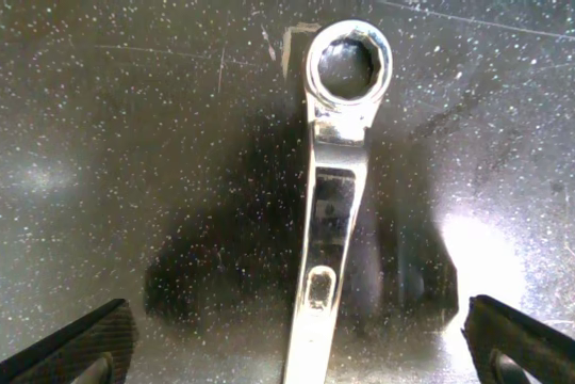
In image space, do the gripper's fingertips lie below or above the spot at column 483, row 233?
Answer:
below
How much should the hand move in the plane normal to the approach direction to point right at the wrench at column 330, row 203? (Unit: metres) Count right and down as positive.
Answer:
[0.009, -0.032]
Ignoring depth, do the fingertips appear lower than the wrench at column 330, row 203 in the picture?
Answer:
yes
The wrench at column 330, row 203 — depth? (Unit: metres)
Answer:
0.091
